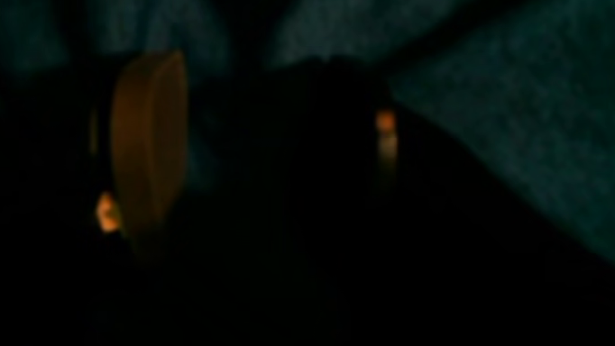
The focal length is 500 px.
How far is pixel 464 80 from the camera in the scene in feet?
0.345

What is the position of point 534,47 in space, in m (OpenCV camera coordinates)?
(0.045, -0.026, 0.102)

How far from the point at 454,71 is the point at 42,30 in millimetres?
91

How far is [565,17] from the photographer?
3.97 inches

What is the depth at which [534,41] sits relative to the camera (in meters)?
0.102

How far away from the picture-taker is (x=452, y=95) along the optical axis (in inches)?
4.19

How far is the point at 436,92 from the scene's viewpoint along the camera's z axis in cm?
10.6

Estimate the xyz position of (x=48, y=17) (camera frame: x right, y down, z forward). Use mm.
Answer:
(-59, -35, 103)

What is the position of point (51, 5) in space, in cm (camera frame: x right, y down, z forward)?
(-5.8, -3.8, 10.3)

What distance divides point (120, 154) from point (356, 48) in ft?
0.177

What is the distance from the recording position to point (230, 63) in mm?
97

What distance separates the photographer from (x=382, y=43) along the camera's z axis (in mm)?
105

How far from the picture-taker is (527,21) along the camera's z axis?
102 millimetres

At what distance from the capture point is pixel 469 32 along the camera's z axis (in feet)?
0.340
